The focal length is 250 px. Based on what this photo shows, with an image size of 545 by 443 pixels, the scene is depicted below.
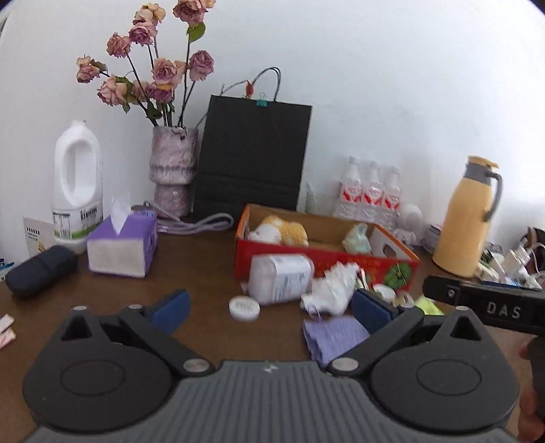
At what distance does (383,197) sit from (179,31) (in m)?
0.786

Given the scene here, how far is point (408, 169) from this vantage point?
671 mm

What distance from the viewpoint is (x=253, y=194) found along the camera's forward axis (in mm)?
603

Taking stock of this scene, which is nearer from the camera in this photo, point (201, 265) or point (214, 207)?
point (201, 265)

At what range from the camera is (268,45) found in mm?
581

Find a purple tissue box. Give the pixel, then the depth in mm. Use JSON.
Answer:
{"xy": [123, 244], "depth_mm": 326}

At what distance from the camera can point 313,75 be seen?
1.986 feet

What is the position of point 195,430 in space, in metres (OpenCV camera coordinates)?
(-0.015, 0.040, 0.037)

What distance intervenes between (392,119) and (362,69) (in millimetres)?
170

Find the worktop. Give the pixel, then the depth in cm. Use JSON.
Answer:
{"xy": [204, 273], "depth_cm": 40.6}

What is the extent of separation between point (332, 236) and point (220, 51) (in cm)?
60.1

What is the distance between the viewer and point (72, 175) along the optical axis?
1.146 feet

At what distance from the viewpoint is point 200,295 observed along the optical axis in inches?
13.55

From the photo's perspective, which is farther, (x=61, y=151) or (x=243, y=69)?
(x=243, y=69)

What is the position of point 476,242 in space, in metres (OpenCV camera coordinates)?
(0.520, 0.036, 0.495)

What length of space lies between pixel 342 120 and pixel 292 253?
45.2 centimetres

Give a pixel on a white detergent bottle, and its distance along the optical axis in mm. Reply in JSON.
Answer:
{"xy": [77, 184], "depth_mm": 364}

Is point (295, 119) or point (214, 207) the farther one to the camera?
point (214, 207)

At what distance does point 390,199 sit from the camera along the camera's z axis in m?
0.647

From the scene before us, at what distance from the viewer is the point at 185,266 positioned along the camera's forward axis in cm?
41.6
